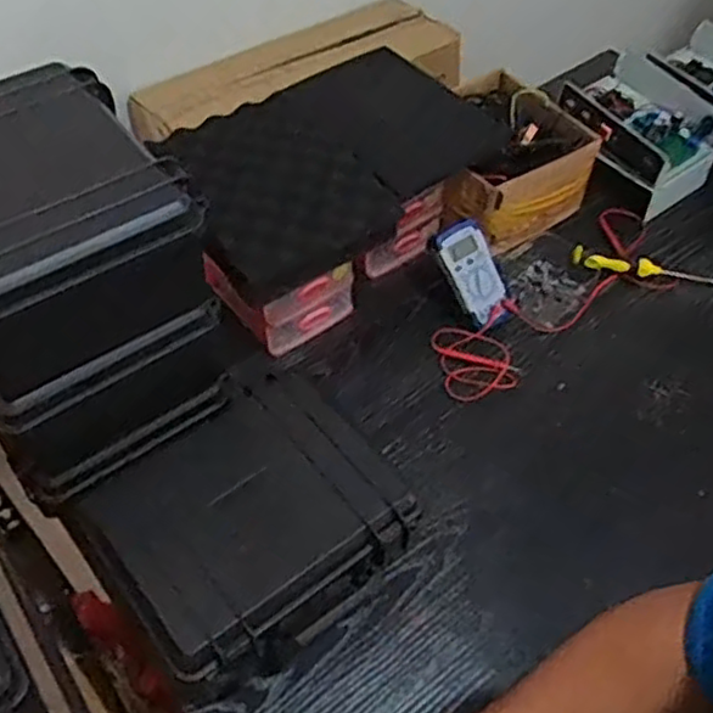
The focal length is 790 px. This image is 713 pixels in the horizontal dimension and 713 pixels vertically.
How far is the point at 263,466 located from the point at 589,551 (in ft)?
1.251

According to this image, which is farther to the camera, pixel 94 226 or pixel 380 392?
pixel 380 392

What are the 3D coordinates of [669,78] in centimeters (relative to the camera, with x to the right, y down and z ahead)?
(48.1, -42.7, 121.7)

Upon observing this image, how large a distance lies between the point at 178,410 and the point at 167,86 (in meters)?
0.787

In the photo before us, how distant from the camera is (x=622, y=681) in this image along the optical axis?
18.30 inches

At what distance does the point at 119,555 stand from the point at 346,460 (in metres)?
0.226

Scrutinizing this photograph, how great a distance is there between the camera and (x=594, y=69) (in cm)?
152.7

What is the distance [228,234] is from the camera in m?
0.818

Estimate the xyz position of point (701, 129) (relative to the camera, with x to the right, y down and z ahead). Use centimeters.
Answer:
(52.3, -34.4, 120.3)

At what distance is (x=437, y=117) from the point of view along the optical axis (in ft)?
3.580

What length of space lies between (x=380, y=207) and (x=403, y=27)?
31.59 inches

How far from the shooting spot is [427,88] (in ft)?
3.513

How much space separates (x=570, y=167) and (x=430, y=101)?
8.70 inches

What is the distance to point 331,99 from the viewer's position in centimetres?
113.7

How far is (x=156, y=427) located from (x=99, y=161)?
0.887 feet

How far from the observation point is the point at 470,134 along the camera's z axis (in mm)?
1095

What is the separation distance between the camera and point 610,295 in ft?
3.574

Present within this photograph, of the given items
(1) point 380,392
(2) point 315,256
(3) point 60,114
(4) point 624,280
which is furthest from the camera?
(4) point 624,280

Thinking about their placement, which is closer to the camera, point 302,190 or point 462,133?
point 302,190

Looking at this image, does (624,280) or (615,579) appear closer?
(615,579)

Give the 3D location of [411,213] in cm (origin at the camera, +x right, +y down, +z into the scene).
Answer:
(7.5, -19.4, 107.4)

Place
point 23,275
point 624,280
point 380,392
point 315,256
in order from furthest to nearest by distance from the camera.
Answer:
point 624,280
point 380,392
point 315,256
point 23,275

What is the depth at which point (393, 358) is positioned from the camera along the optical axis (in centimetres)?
101.9
